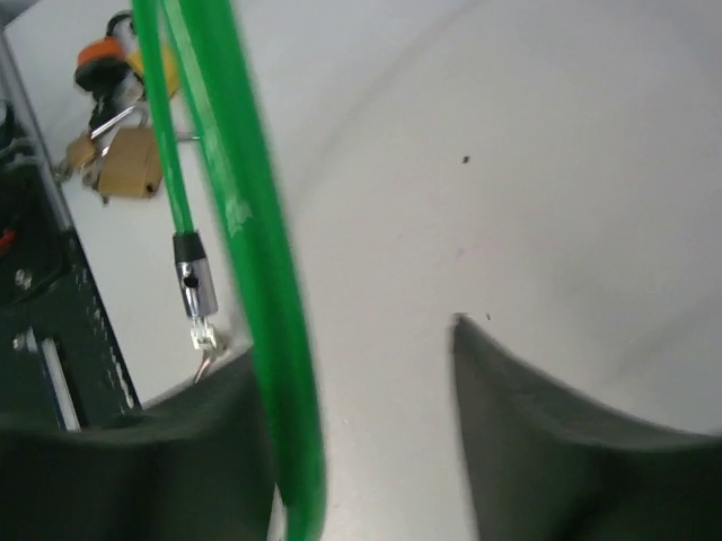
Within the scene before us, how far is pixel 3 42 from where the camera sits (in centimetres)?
55.3

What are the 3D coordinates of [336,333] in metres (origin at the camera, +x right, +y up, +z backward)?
(-0.016, -0.043, -0.335)

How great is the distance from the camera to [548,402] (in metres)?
0.083

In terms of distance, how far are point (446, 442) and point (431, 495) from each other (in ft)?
0.104

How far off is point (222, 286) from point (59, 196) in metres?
0.209

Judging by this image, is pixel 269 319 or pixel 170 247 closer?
pixel 269 319

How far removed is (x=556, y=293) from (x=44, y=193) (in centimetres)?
45.3

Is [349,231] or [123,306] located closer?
[349,231]

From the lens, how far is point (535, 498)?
0.064m

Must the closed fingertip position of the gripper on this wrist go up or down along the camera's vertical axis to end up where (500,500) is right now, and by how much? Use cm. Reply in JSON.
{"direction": "down", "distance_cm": 2.3}

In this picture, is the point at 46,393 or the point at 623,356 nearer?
the point at 623,356

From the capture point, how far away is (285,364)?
0.289 ft

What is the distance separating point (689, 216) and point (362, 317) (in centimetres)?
21.4

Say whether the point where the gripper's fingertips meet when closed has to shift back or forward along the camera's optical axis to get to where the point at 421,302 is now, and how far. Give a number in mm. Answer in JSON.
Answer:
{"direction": "forward", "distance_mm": 174}

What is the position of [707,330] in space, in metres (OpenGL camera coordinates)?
(0.198, -0.034, -0.267)

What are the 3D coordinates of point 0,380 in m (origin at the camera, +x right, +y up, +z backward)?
(-0.296, -0.090, -0.408)

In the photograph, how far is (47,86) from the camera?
0.507 metres

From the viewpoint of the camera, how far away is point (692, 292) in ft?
0.902

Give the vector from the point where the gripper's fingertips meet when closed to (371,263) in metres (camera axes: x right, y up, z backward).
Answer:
(0.004, 0.022, -0.192)

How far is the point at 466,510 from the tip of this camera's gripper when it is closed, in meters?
0.187

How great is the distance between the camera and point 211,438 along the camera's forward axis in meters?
0.066

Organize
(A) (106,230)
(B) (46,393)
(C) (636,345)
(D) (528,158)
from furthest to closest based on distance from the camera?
(A) (106,230), (B) (46,393), (D) (528,158), (C) (636,345)

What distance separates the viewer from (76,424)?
1.234ft

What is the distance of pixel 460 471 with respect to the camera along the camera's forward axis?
0.939ft

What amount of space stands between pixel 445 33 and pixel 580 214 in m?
0.183

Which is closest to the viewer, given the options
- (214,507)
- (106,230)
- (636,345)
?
(214,507)

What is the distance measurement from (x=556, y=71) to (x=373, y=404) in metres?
0.265
